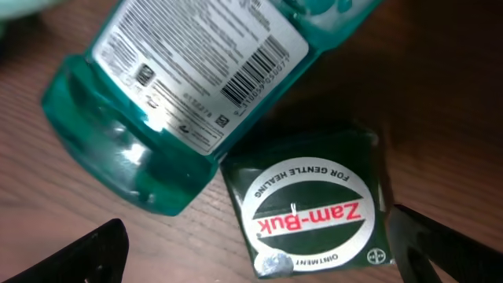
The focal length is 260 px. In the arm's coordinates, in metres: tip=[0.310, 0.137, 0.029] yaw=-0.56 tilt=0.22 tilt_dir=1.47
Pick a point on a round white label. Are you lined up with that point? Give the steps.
Round white label: at (306, 208)
Going straight down, the gripper lands at: (252, 214)
Gap right in the image ≈ 0.023 m
Gap up in the image ≈ 0.005 m
Image right, in the arm's axes = (cos(yaw), sin(yaw)) = (cos(-0.56), sin(-0.56)) = (0.847, -0.531)
Image up, in the arm's axes = (-sin(yaw), cos(yaw)) = (0.531, 0.847)
Move = gap right × image right + gap up × image up = 0.023 × (0.847, -0.531) + 0.005 × (0.531, 0.847) = (0.022, -0.008) m
New position = tip + move = (0.310, 0.137) + (0.022, -0.008) = (0.332, 0.129) m
Length of the move = √(0.022² + (-0.008)²) = 0.023 m
Lined up (within 0.02 m)? 0.023 ≥ 0.02, so no
